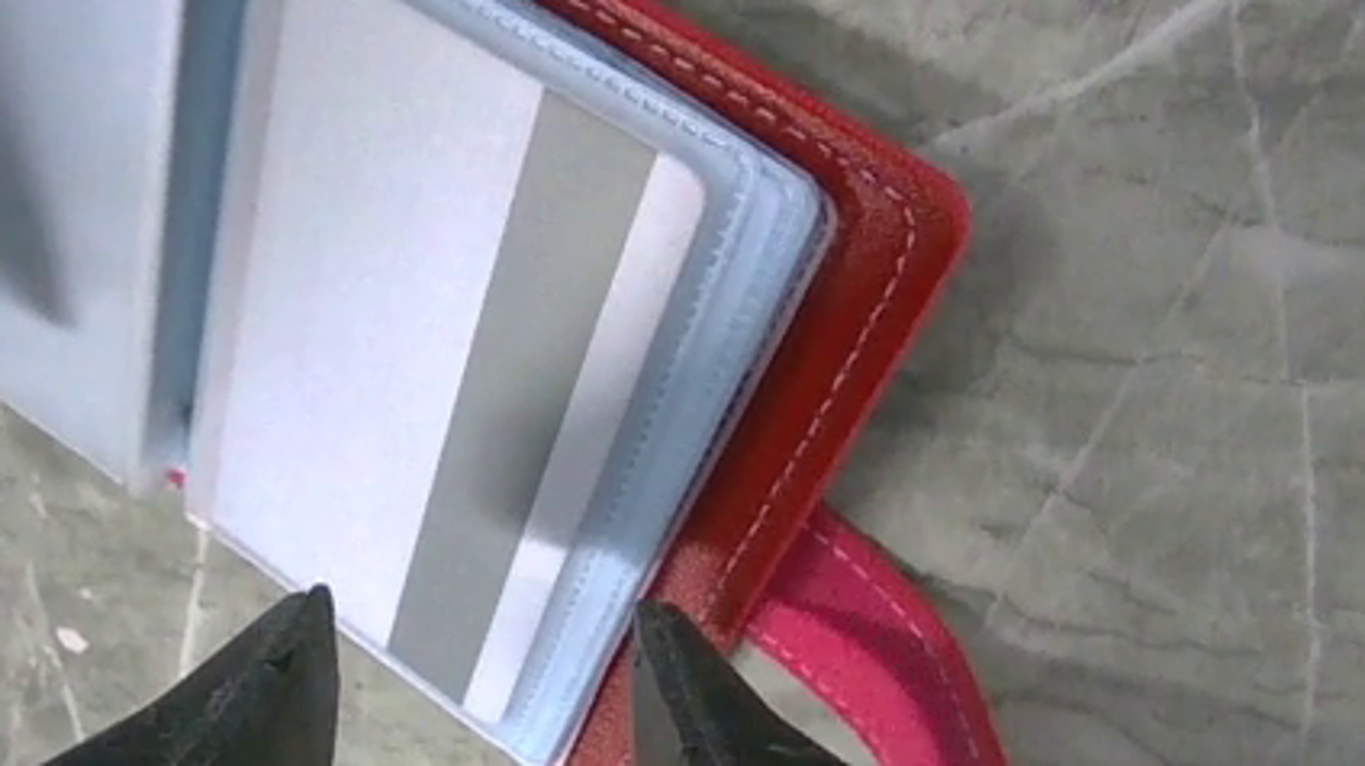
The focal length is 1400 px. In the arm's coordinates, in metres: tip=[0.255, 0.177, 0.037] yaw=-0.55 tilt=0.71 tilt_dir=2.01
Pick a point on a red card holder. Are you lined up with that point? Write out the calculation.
Red card holder: pixel (774, 577)
Going straight down, the gripper lands at: (557, 562)
Gap right in the picture ≈ 0.023 m
Gap up in the picture ≈ 0.002 m
Picture right, in the arm's axes = (cos(yaw), sin(yaw)) = (cos(-0.55), sin(-0.55)) = (0.853, -0.523)
Picture up, in the arm's axes = (-sin(yaw), cos(yaw)) = (0.523, 0.853)
Move = gap right * picture right + gap up * picture up = 0.023 * (0.853, -0.523) + 0.002 * (0.523, 0.853) = (0.021, -0.010) m
New position = tip + move = (0.255, 0.177) + (0.021, -0.010) = (0.276, 0.167) m
Length of the move = sqrt(0.021^2 + (-0.010)^2) = 0.023 m
Lined up (within 0.02 m)? 0.023 >= 0.02, so no
